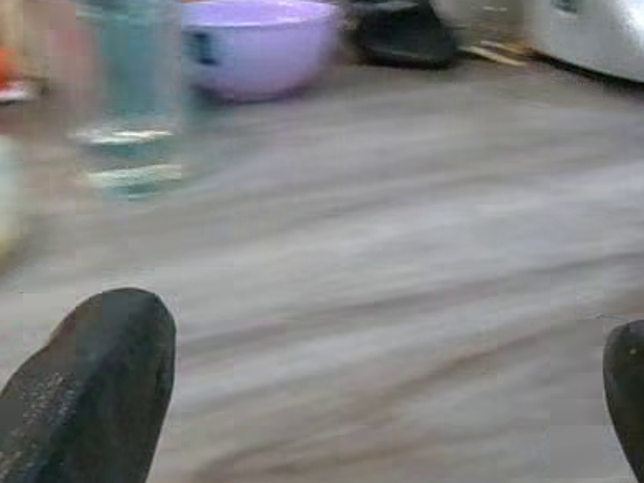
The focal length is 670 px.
Distance to the spot at column 325, row 149 exceeds distance to the spot at column 376, row 459 by how much? 24.0 centimetres.
How far into the scene is the spot at column 514, row 460, counting from the camera? 18.1 centimetres.
which one is more distant the spot at column 277, row 338 or the spot at column 623, row 25 The spot at column 623, row 25.
Depth reading at the spot at column 94, row 360? 7.6 centimetres.
What depth would a depth sensor at the camera report for the spot at column 531, row 302? 25.4 centimetres.
What's the distance between the spot at column 531, row 302 and the spot at column 277, row 338? 9.8 centimetres.
